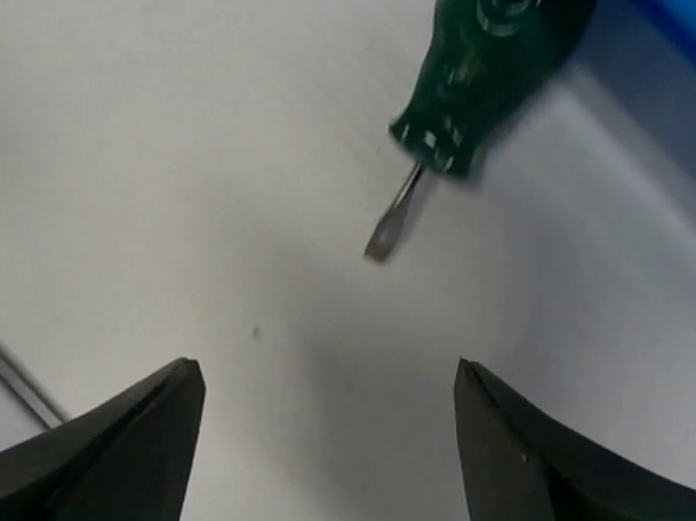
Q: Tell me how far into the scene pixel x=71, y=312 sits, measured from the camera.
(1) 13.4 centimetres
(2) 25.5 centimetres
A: 2
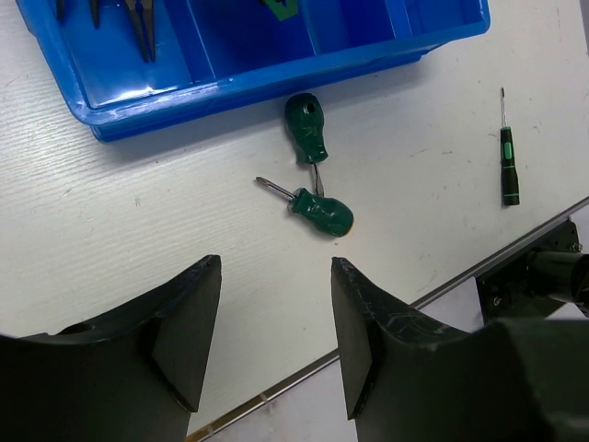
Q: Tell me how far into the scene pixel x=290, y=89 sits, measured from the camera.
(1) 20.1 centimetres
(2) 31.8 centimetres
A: 2
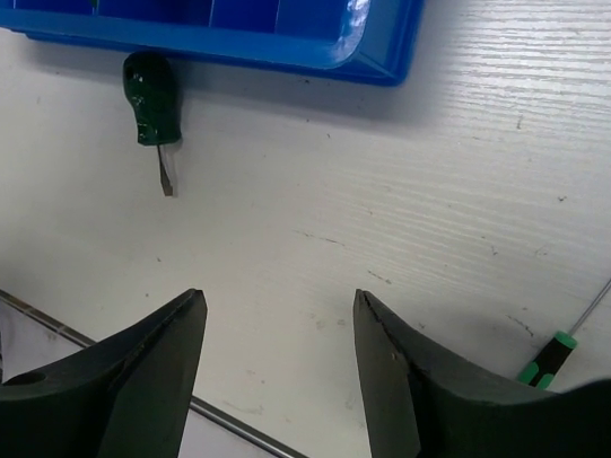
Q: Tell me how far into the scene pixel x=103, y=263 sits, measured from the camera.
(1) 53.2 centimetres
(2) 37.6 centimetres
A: 2
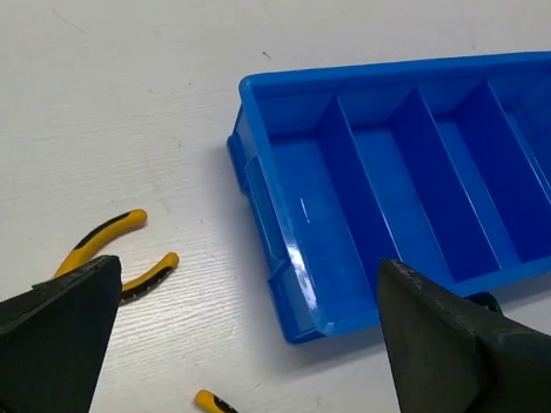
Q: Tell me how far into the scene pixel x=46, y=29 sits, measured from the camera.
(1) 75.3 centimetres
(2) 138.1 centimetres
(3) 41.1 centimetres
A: 3
